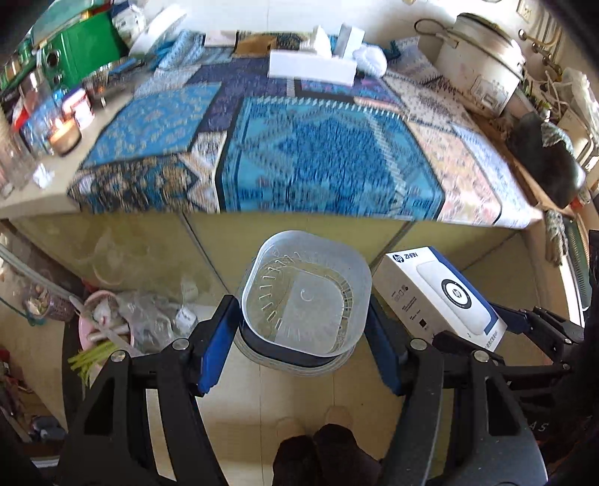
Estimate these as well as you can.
**Question:** From this vantage point, how far off is pixel 440,248? Reply in plain English.
**Answer:** Depth: 41cm.

**Question:** From this vantage point, how far off is pixel 398,212? Reply in plain English.
**Answer:** Depth: 26cm.

**Question:** From this vantage point, how far off is pixel 230,323? Reply in plain English.
**Answer:** Depth: 10cm.

**Question:** From this vantage point, how far off is pixel 461,368? Reply in plain English.
**Answer:** Depth: 6cm.

**Question:** From this vantage point, how far off is pixel 133,147? Reply in plain English.
**Answer:** Depth: 22cm.

**Question:** From this vantage point, how far off is pixel 464,79? Reply in plain English.
**Answer:** Depth: 35cm.

**Question:** Please estimate how far pixel 182,122 lies from pixel 230,323. Reply in plain English.
**Answer:** About 28cm, straight-line.

